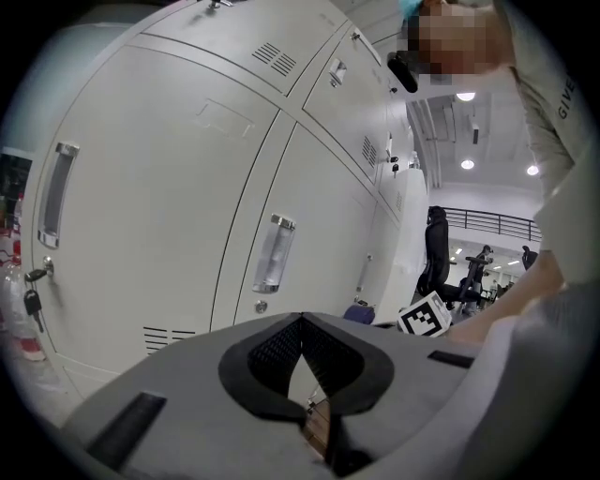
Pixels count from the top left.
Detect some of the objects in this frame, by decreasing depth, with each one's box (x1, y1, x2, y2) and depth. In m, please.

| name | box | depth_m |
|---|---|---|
| clear plastic bottle | [409, 151, 420, 169] | 0.661 |
| dark blue object | [343, 304, 375, 324] | 0.262 |
| white metal locker | [235, 125, 376, 323] | 0.251 |

